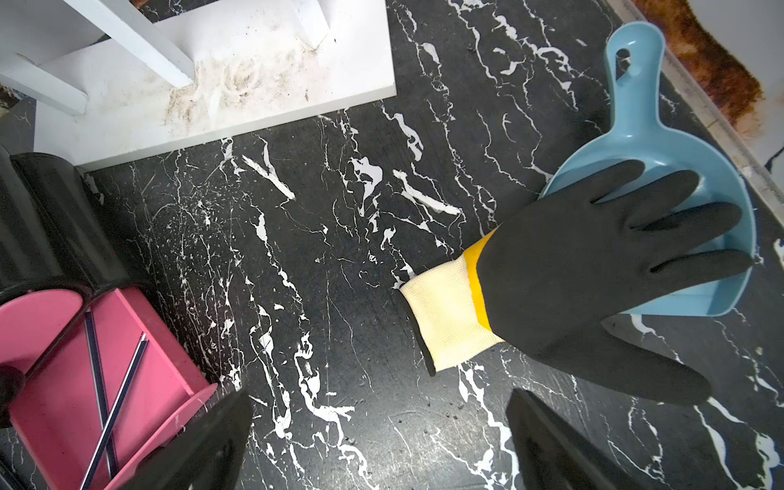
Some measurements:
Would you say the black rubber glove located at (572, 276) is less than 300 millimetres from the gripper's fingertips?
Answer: yes
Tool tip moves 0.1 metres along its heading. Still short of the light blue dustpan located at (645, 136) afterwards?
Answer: yes
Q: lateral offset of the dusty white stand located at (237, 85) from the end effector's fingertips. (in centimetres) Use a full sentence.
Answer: Measured sideways from the fingers, the position of the dusty white stand located at (237, 85) is 15.9 centimetres to the left.
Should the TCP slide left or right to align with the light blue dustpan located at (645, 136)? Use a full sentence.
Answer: To center on the light blue dustpan located at (645, 136), the arm must translate right.
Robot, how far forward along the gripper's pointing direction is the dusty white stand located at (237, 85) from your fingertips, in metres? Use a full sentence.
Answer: The remaining forward travel before the fingers are even with the dusty white stand located at (237, 85) is 0.279 metres.
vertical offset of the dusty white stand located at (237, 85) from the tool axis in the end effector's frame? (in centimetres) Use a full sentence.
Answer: The gripper's vertical error to the dusty white stand located at (237, 85), expressed in its own frame, is 10.3 centimetres up.
